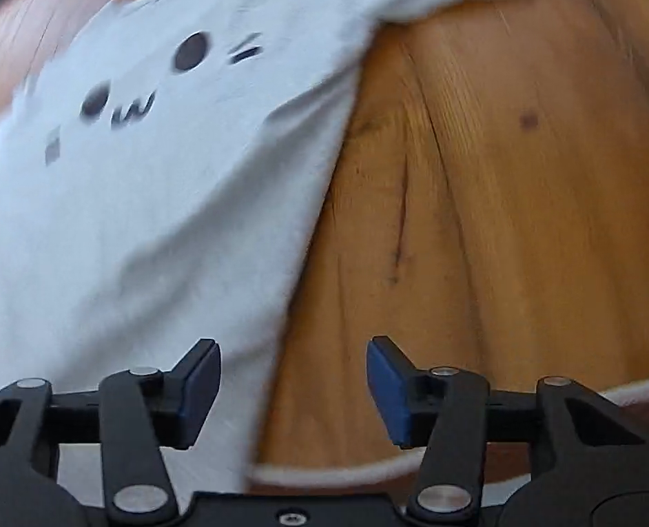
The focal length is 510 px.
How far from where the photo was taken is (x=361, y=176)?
0.319 meters

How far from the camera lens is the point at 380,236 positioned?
295 millimetres

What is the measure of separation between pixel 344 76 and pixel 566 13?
7.15 inches

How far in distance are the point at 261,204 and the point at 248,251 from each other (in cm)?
3.3

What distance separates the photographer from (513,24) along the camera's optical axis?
13.39 inches

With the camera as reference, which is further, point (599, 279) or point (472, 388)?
point (599, 279)

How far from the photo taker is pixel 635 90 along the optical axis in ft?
0.925

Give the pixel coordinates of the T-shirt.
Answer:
[160,169]

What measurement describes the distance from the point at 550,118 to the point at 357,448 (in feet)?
0.741

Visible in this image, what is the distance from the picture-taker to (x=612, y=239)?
0.250 meters

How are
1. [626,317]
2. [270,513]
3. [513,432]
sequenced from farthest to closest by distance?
[626,317] → [513,432] → [270,513]

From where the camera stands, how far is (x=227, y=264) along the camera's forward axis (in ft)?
1.023

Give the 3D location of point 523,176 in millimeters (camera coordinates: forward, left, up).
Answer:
(286, -117, 50)

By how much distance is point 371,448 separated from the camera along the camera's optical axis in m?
0.239

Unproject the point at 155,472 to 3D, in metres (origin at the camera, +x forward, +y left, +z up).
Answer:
(0.063, 0.022, -0.028)

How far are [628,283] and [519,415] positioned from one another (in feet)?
0.629

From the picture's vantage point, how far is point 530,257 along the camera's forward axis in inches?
10.30
